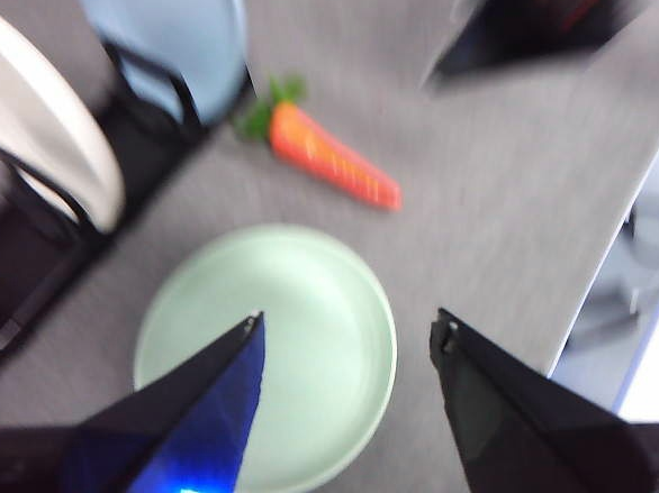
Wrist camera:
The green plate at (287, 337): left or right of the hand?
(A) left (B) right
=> (A)
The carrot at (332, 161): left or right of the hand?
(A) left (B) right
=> (A)
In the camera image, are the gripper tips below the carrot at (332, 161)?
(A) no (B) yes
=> (B)
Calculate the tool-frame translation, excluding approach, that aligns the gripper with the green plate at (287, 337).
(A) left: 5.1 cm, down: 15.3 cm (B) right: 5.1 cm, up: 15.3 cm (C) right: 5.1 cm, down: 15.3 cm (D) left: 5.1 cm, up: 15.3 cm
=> (A)
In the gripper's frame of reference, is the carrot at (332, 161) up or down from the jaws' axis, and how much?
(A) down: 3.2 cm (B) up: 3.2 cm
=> (A)
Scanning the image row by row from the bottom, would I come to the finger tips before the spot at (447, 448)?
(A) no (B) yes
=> (A)
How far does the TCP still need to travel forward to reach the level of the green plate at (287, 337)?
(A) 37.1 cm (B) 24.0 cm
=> (B)
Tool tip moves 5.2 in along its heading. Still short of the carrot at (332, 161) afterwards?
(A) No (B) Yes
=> (B)
